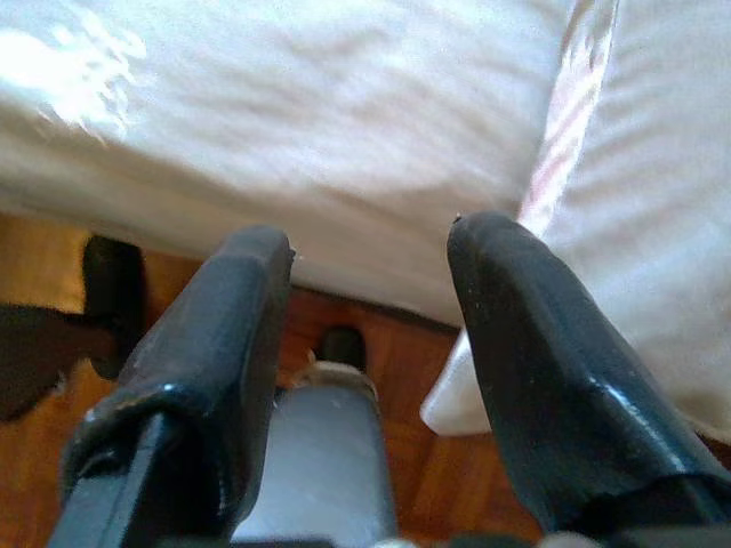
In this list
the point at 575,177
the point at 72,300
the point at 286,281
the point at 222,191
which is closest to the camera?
the point at 286,281

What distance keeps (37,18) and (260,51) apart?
0.105 metres

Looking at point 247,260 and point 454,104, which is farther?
point 454,104

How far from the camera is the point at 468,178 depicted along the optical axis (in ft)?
0.734

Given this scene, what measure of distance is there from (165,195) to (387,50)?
141 mm

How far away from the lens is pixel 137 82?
220 mm

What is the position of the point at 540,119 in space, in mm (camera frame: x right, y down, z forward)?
(86, -72, 216)

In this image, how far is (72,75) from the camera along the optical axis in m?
0.222

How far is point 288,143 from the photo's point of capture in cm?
22.5

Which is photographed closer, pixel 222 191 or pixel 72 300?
pixel 222 191

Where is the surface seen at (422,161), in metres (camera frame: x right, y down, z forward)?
(0.030, -0.053, 0.224)

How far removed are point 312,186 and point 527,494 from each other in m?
0.187

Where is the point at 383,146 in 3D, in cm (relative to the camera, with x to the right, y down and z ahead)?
(1.1, -6.0, 22.3)

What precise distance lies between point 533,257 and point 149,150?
0.221m

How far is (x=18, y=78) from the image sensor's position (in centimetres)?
22.6

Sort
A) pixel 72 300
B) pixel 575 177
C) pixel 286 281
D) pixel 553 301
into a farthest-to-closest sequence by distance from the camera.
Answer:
pixel 72 300
pixel 575 177
pixel 286 281
pixel 553 301

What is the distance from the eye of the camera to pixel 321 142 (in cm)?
22.4

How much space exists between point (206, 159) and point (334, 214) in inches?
2.77

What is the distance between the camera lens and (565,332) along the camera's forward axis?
60mm

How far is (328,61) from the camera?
8.47 inches

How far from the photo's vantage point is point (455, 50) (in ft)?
0.702

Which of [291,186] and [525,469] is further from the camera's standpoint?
[291,186]

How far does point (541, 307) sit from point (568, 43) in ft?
0.623
